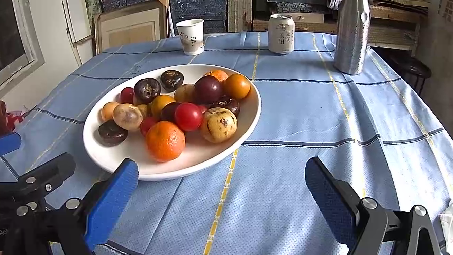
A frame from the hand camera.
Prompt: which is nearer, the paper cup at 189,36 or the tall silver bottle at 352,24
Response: tall silver bottle

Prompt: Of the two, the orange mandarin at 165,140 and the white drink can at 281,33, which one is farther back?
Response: white drink can

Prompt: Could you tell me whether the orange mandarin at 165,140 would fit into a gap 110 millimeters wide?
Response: yes

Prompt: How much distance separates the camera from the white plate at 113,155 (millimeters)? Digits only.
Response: 235

